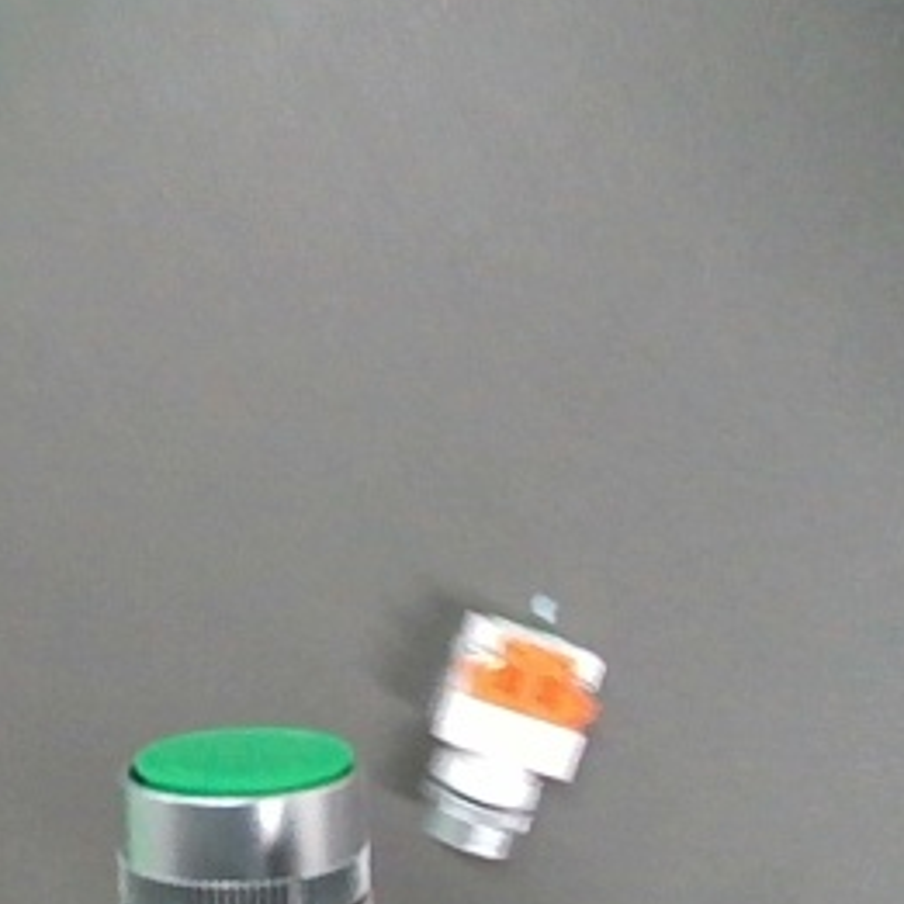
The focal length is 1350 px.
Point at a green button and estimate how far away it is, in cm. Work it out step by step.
Position in the image: (226, 760)
Endpoints: (133, 761), (355, 761)
Size in the image = 355 - 133 = 222 px
Physical size ~ 2.5 cm
Depth = focal length * physical size / size in the image = 1350 * 2.5 / 222 = 15.2 cm
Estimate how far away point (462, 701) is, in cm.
37.1
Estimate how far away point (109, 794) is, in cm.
40.7
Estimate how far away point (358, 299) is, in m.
0.381
